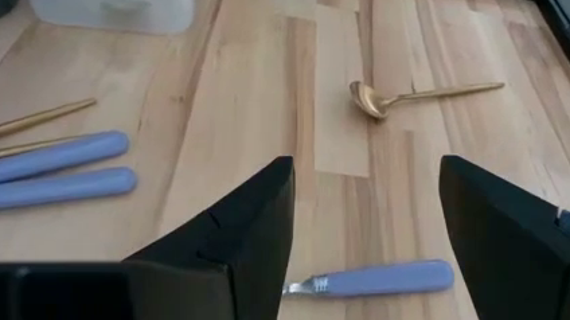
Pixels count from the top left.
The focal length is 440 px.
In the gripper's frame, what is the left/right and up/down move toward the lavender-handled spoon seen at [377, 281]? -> To center the lavender-handled spoon seen at [377, 281] on the tool axis, the gripper moves 15 millimeters right and 138 millimeters down.
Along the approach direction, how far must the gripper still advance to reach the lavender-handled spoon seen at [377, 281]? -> In the gripper's forward direction, the gap from the tips to the lavender-handled spoon seen at [377, 281] measures 107 millimeters.
